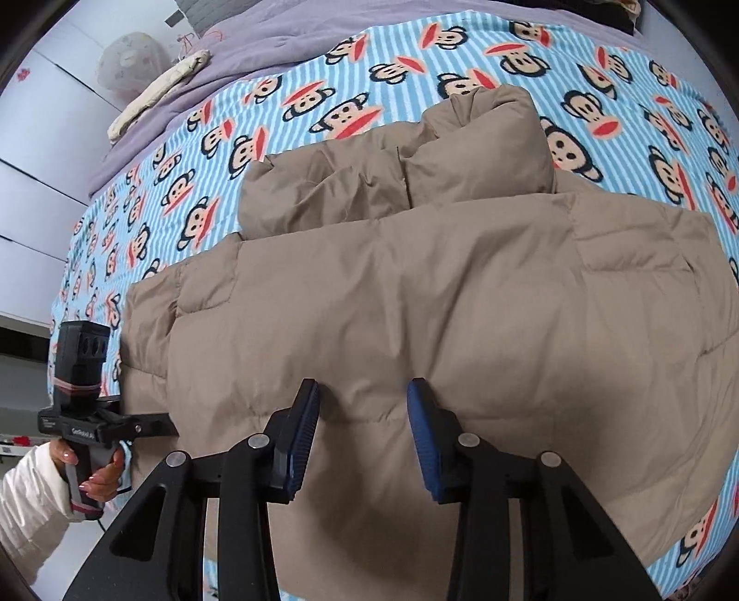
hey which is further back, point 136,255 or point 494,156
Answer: Point 136,255
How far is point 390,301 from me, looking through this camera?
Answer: 4.7 inches
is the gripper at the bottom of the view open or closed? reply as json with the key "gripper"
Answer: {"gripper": "open"}
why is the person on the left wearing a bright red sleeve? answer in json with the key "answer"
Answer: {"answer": "the sleeve isn't red, it's white"}
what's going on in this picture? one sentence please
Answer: a black two-jawed gripper is held over a tan puffer jacket laid out on a blue striped sheet with cartoon monkey faces, while a hand on the left holds another black gripper device.
